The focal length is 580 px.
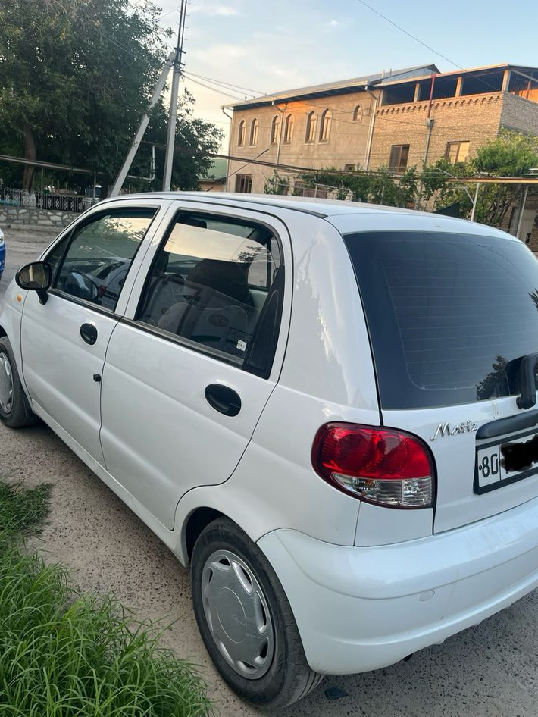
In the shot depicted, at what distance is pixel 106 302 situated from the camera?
3.01 m

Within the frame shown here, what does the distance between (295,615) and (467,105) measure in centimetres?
3675

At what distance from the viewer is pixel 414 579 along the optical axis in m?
1.73

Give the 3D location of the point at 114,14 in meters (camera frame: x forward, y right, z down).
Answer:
(22.21, -5.87, -13.09)

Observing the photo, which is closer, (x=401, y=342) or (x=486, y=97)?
(x=401, y=342)

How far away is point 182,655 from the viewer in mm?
2340

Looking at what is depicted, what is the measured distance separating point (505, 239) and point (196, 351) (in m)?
1.38

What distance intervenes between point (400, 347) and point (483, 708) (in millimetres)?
1508

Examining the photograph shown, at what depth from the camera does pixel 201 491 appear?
217cm

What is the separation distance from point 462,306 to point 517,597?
109cm

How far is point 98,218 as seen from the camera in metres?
3.40

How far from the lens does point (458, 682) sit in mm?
2384

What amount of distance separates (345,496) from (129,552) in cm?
168

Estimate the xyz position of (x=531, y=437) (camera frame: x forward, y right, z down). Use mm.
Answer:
(2074, 928, 280)

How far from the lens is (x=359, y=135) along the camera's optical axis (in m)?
39.3

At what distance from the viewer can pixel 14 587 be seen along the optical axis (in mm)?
2175

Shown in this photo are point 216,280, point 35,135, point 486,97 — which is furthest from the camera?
point 486,97

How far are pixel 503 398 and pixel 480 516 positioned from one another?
40cm

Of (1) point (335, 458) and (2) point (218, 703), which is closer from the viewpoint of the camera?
(1) point (335, 458)

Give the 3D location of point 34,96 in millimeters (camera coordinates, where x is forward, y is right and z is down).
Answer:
(20672, -8317, -9285)

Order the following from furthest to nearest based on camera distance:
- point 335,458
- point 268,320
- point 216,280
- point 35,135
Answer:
point 35,135, point 216,280, point 268,320, point 335,458

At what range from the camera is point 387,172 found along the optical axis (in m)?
33.6
